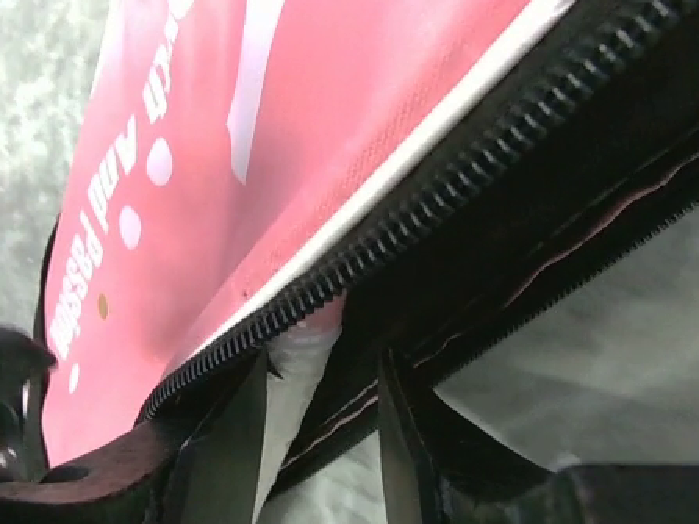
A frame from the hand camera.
Measured from the camera, the point at <177, 257> is six inches away.
Measured from the camera, the point at <483, 462> is three inches away.
Measured from the camera, the point at <462, 172> is three inches away.
Measured from the camera, the point at <601, 305> is five inches away.
Measured from the camera, the point at <521, 379> is five inches away.
Comparing how far the point at <139, 487> and the point at <695, 507> are from the camera, the nearer is the point at <695, 507>.
The point at <695, 507> lies at a distance from the point at <177, 257> of about six inches.
